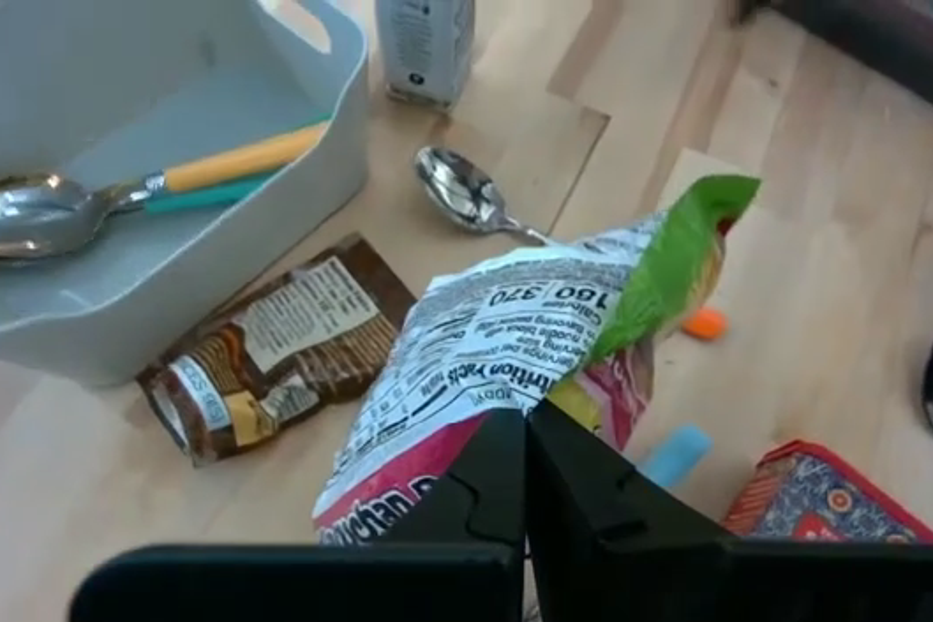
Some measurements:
Which side edge, right or left, could the orange handle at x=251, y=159 reach with the shorter sideways trip?
left
Which way, right or left, is the correct direction to pan the camera to centre the food packet at x=281, y=358?
left
